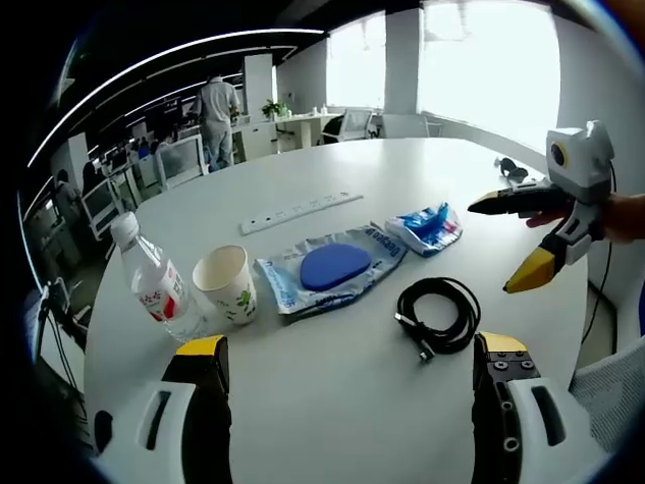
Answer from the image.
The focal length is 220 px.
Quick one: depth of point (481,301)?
About 237 mm
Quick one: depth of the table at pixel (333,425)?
About 148 mm
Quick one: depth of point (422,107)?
About 2151 mm
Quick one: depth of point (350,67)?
About 2924 mm
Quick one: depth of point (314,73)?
About 3783 mm
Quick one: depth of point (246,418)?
About 153 mm
